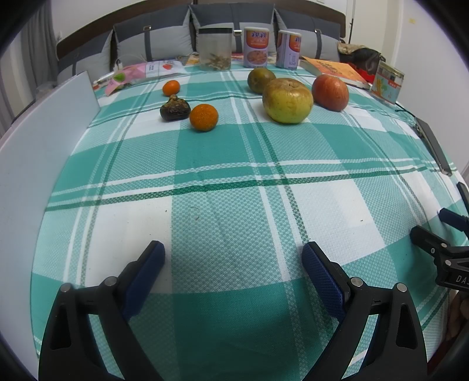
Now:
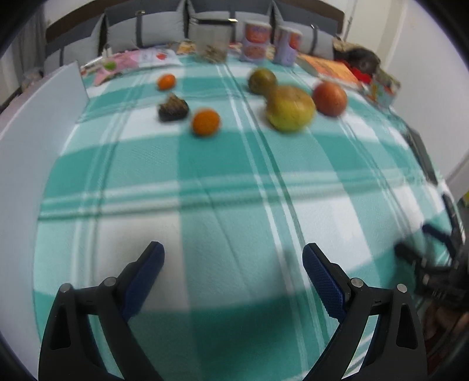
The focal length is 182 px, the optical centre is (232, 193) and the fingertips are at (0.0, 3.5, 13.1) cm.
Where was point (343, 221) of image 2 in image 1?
[350, 207]
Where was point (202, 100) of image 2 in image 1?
[205, 101]
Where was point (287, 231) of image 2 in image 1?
[284, 216]
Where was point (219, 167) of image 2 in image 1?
[216, 157]
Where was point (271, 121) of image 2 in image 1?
[269, 114]
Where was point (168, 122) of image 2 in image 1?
[170, 121]
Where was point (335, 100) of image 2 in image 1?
[336, 93]
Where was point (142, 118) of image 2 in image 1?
[146, 119]
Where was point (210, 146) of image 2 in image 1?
[208, 140]
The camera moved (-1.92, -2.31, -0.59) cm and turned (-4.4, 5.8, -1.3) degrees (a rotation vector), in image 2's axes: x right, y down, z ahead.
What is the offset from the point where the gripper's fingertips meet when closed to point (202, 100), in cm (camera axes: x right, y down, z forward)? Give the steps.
Match in image 1: (205, 101)
Lens distortion: significant, but it mostly cancels in the depth
Corrected for the turn = (205, 101) rotated by (4.4, -5.8, 1.3) degrees = (187, 80)
Shift in y = 80 - 100 = -20 px
Pixels from centre = 80 - 193 = -113 px
Depth = (focal length * move down - pixels from centre * move ahead) / shift = (182 * (-2.31) - (-113) * (-0.59)) / (-20) = (-420.42 - 66.67) / (-20) = -487.09 / (-20) = 24.4 cm
Right of the camera: about -4.4 cm
Down from the camera: about -14.1 cm
From the fingertips = (right, down, depth) - fingertips = (-4.4, -14.1, 24.4) - (0.0, 3.5, 13.1) = (-4.4, -17.6, 11.3) cm
Between the fingers? no
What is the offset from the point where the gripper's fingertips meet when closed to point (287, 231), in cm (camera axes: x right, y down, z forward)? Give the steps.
Match in image 1: (284, 216)
Lens distortion: small
Corrected for the turn = (284, 216) rotated by (4.4, -5.8, 1.3) degrees = (264, 202)
Shift in y = 202 - 231 = -29 px
Pixels from centre = 202 - 193 = 9 px
Depth = (focal length * move down - pixels from centre * move ahead) / shift = (182 * (-2.31) - 9 * (-0.59)) / (-29) = (-420.42 - (-5.31)) / (-29) = -415.11 / (-29) = 14.3 cm
Right of the camera: about 4.6 cm
Down from the camera: about 3.1 cm
From the fingertips = (right, down, depth) - fingertips = (4.6, 3.1, 14.3) - (0.0, 3.5, 13.1) = (4.6, -0.4, 1.2) cm
Between the fingers? maybe
